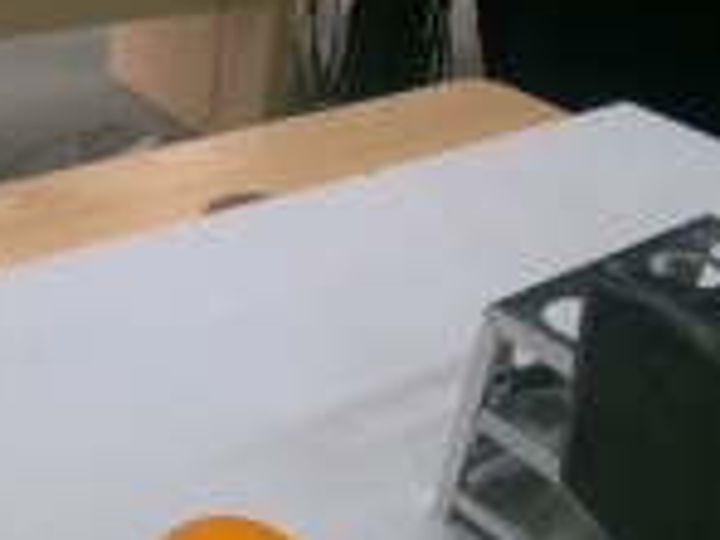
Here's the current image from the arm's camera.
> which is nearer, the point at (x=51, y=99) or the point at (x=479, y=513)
The point at (x=479, y=513).
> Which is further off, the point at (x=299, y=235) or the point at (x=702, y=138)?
The point at (x=702, y=138).
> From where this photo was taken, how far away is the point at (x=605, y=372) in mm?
104 mm.
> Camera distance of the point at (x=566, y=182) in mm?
533 mm.
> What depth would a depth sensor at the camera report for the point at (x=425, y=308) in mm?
415 mm.
